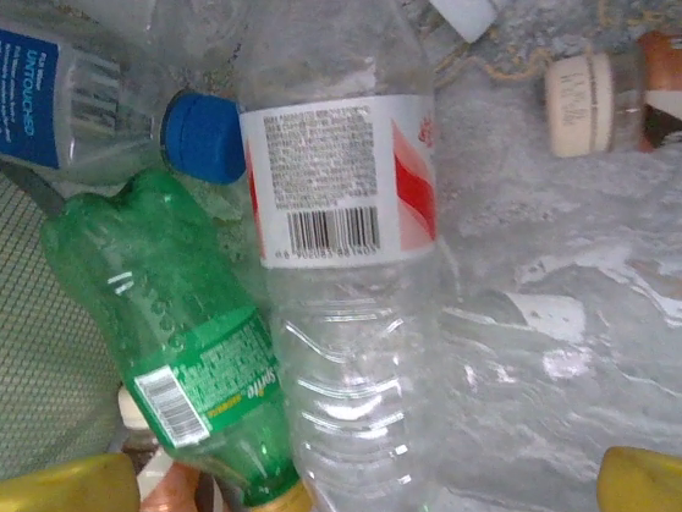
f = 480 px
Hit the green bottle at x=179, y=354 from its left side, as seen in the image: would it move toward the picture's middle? Yes
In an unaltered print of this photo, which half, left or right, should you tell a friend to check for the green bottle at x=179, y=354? Left
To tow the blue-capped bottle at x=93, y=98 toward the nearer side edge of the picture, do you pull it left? Yes
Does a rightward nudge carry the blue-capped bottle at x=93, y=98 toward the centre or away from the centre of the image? Toward the centre
